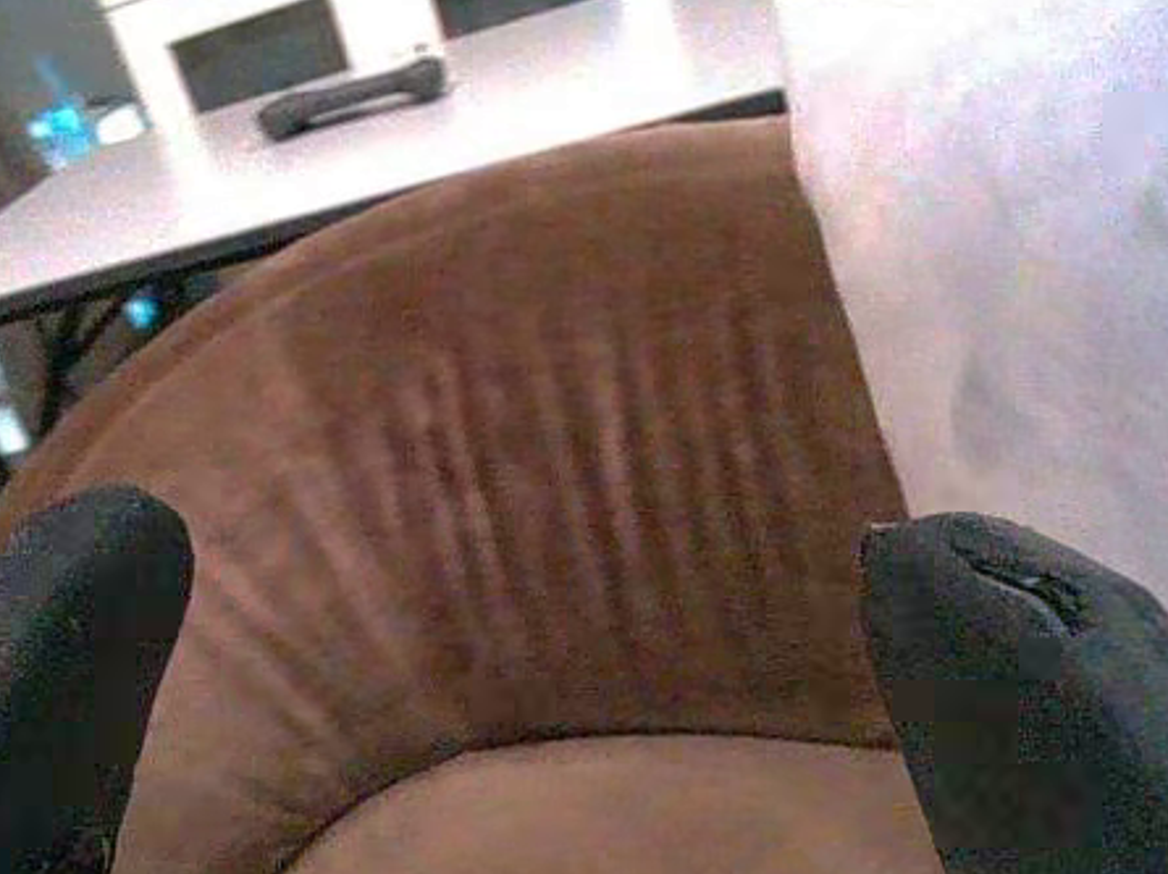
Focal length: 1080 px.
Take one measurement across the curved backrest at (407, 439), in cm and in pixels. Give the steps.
Physical size ≈ 37.9 cm
Edges: (343, 227), (499, 745)
Size in pixels = √((499 − 343)² + (745 − 227)²) = 541 px
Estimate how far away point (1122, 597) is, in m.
0.075
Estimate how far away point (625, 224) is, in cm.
66.7
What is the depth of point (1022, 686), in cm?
7.4
